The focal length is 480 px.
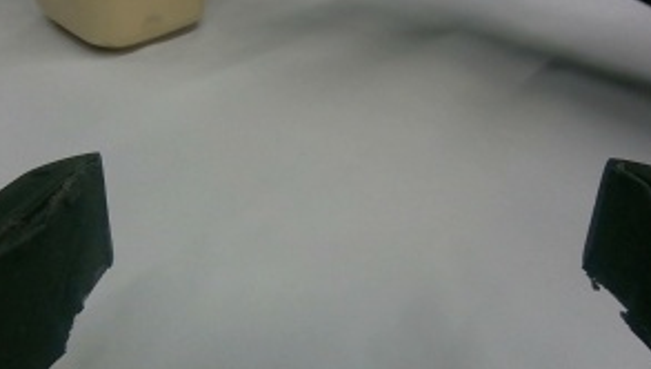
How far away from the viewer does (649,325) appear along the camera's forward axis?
80 mm

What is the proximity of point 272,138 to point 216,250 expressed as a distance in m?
0.07

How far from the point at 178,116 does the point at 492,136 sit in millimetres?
165

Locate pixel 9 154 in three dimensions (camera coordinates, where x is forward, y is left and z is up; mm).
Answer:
(202, 137, 13)

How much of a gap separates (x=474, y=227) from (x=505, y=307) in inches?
1.52

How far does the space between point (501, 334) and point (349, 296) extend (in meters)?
0.05

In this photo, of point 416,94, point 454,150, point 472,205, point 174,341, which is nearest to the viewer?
point 174,341

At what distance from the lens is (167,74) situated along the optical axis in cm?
26.3

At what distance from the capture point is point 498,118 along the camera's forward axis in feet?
0.90

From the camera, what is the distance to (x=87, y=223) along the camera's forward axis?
0.08m

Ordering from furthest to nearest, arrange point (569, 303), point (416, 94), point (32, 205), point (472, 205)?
point (416, 94)
point (472, 205)
point (569, 303)
point (32, 205)

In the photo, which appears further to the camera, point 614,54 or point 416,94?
point 614,54

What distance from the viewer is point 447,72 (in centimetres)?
30.6

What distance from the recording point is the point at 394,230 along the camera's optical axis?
0.667ft

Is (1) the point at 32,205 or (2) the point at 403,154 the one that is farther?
(2) the point at 403,154

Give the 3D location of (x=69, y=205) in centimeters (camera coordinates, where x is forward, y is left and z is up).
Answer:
(7.5, 4.0, -0.3)

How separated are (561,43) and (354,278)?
0.28m

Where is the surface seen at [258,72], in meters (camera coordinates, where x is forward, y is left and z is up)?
(0.277, 0.039, 0.066)

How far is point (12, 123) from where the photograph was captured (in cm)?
21.6

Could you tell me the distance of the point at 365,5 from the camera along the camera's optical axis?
368 mm

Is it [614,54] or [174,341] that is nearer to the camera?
[174,341]

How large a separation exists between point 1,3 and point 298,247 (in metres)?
0.27

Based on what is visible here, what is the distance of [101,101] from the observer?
0.779 feet
